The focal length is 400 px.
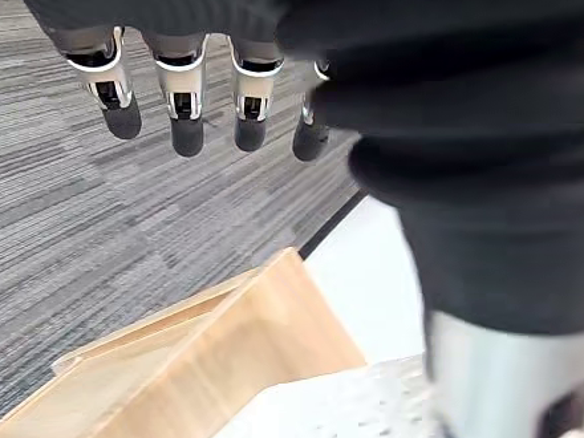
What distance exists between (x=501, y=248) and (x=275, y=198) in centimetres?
85.0

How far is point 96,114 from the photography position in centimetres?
66.7

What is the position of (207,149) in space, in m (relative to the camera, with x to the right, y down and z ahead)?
(-0.180, -0.145, 0.820)

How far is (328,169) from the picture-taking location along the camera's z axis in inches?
43.24

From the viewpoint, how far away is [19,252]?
51.1 centimetres

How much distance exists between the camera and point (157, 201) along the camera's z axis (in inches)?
27.30

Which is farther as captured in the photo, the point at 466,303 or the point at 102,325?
the point at 102,325

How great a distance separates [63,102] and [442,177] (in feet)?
2.377

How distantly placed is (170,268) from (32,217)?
222 millimetres

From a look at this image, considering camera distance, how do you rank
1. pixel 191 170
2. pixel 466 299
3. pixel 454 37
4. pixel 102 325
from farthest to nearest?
pixel 191 170
pixel 102 325
pixel 466 299
pixel 454 37

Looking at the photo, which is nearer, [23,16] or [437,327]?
[437,327]

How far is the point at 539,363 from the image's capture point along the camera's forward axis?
7.2 centimetres

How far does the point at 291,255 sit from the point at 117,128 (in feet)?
0.349

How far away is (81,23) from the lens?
76 millimetres

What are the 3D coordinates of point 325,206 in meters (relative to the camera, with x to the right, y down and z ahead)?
(0.081, -0.031, 1.025)

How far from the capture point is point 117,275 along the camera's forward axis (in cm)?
59.6

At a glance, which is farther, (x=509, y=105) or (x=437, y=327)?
(x=437, y=327)

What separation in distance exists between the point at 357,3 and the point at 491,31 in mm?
15

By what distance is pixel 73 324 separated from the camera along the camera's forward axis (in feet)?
1.739

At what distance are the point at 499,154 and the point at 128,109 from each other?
13.8 centimetres

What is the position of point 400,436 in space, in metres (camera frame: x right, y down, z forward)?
(0.028, 0.058, 0.112)

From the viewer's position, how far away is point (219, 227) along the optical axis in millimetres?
769

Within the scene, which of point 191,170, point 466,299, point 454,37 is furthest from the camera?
point 191,170
